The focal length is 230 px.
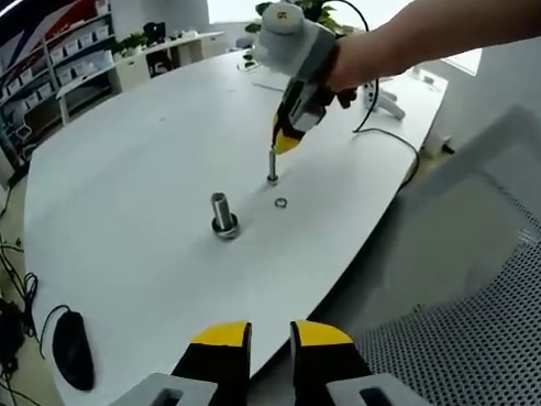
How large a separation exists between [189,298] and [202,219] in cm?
12.2

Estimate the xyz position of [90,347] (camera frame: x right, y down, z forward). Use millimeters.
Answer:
(-237, 184, 191)

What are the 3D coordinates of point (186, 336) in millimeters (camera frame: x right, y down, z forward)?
(-95, 149, 219)

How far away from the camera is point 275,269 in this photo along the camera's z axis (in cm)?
27.9

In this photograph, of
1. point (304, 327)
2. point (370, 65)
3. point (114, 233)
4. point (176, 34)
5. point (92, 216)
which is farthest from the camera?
point (176, 34)

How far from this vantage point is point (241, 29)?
2965 millimetres

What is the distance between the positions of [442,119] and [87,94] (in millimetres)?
5929

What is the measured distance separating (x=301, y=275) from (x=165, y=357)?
0.192 metres

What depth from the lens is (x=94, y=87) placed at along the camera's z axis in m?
3.409

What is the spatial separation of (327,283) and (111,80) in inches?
153.72

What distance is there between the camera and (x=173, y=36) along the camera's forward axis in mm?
2853

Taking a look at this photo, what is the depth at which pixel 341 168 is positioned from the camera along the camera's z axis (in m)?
0.408

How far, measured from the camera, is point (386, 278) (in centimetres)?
26.1

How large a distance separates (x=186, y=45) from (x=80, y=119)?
3.030 m

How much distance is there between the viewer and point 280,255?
0.292 m

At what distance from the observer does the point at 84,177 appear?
16.74 inches

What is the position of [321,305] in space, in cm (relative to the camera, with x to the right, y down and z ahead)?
(6.1, 12.1, 25.3)

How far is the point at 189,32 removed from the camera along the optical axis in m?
2.847

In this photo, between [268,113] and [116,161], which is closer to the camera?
[116,161]

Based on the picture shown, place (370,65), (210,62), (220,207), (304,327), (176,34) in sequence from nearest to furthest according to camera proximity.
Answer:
(304,327)
(370,65)
(220,207)
(210,62)
(176,34)

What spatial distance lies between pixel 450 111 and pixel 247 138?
2.212 meters

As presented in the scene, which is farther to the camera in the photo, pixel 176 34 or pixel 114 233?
pixel 176 34

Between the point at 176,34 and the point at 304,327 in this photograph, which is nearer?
the point at 304,327
